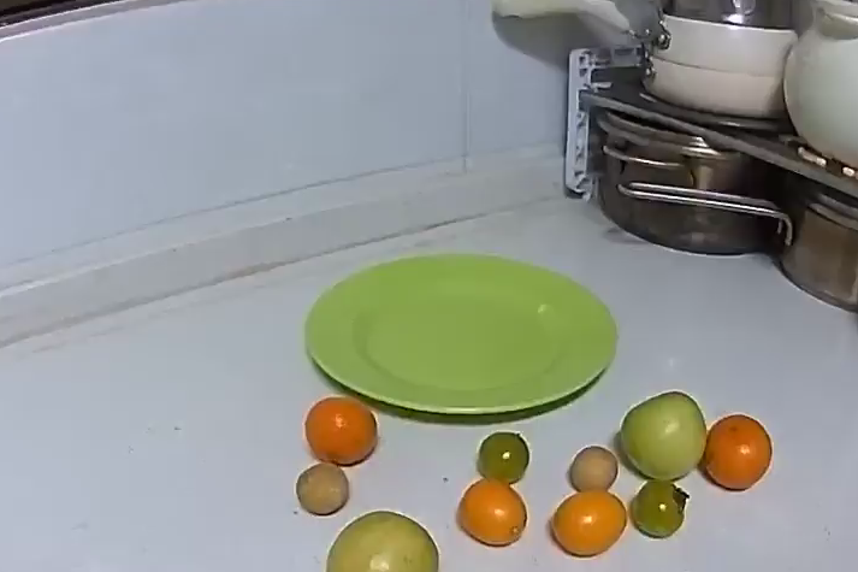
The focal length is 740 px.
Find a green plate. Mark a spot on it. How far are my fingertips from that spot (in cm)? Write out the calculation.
Where the fingertips would meet: at (331, 562), depth ≈ 13.1 cm
Green plate: at (431, 332), depth ≈ 53.9 cm
Ahead = object depth − fingertip depth = 53.9 − 13.1 = 40.8 cm
Right of the fingertips ≈ 7.2 cm
Down from the fingertips ≈ -6.1 cm
Straight-line distance = √(ahead² + right² + down²) = √(40.8² + 7.2² + (-6.1)²) = 41.9 cm
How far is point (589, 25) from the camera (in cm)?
70.7
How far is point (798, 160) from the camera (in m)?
0.493
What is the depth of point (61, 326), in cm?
60.5
